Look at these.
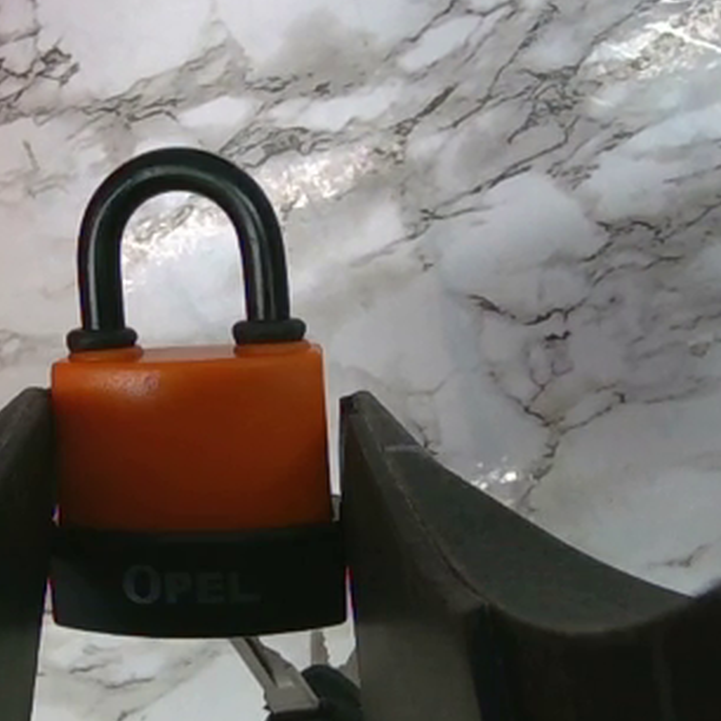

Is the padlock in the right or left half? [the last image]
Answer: left
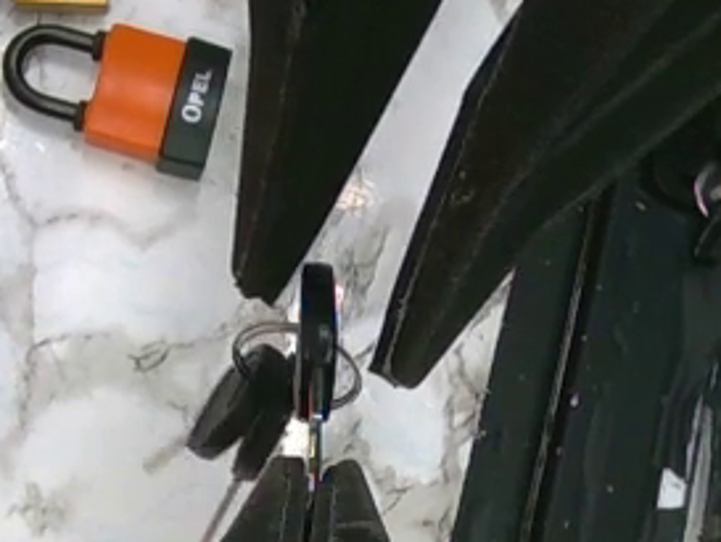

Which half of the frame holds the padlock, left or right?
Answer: left
